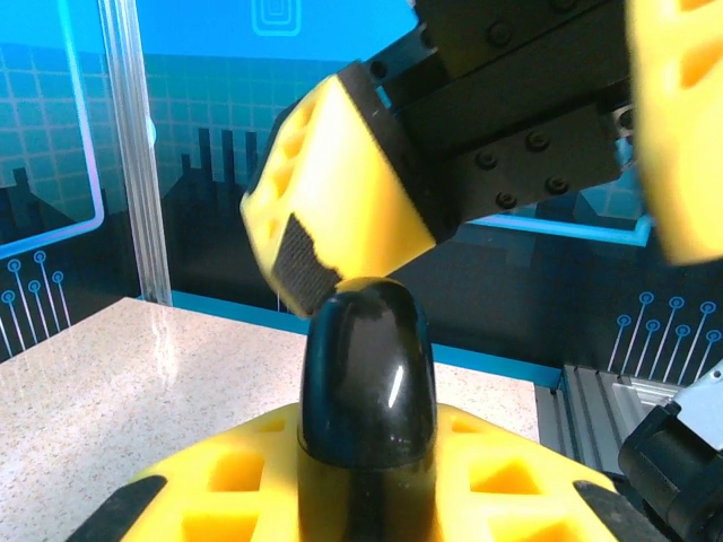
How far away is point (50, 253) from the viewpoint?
640 mm

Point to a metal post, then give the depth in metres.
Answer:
(137, 148), 0.730 metres

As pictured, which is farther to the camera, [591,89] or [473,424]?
[591,89]

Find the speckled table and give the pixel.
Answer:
(137, 374)

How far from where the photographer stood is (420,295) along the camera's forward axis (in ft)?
2.274

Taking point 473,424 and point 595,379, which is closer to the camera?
point 473,424

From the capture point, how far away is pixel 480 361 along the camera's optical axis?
2.219ft

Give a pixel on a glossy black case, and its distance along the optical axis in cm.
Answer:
(367, 361), 5.9 cm

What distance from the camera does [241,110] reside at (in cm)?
67.7

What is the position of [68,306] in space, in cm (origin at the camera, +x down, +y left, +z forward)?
(5.7, 46.0, 68.4)

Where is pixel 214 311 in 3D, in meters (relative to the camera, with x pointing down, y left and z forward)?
(0.074, 0.267, 0.796)

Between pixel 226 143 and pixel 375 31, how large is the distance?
0.289 meters

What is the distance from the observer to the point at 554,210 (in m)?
0.589

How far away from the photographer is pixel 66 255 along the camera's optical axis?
0.666 metres

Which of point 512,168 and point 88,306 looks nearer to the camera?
point 512,168

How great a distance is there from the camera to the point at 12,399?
53.1 centimetres

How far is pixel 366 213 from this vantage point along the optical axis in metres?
0.111

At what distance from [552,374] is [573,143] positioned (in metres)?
0.613

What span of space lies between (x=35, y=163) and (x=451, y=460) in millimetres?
730

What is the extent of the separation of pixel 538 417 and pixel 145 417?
19.21 inches
